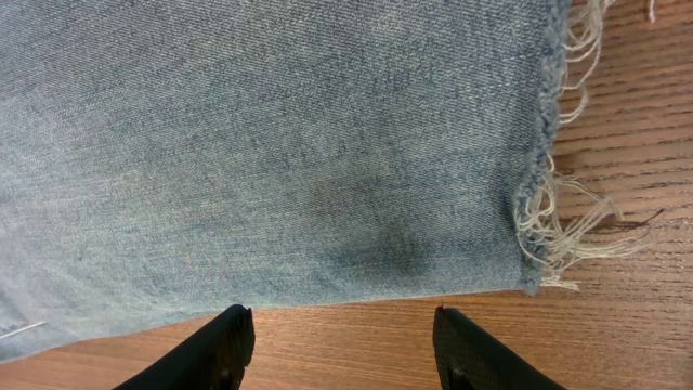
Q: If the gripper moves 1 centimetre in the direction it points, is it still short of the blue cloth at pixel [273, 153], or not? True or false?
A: True
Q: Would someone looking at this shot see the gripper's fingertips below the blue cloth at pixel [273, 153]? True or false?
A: True
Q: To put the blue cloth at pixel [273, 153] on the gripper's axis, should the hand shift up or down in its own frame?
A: Up
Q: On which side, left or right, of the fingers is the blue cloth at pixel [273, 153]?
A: Left
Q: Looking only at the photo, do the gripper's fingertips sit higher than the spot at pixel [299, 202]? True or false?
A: False
